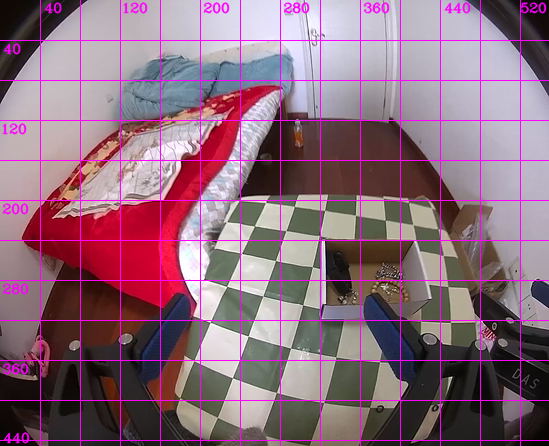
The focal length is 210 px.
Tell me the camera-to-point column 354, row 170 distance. 135.8 centimeters.
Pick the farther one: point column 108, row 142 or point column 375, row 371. Point column 108, row 142.
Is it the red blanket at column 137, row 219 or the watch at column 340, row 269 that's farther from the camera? The red blanket.
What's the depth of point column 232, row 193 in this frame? 63.2 centimeters.
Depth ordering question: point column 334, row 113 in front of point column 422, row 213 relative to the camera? No.
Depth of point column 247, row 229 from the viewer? 49.3 centimeters.
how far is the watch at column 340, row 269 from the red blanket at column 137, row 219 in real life 51.3 centimeters.
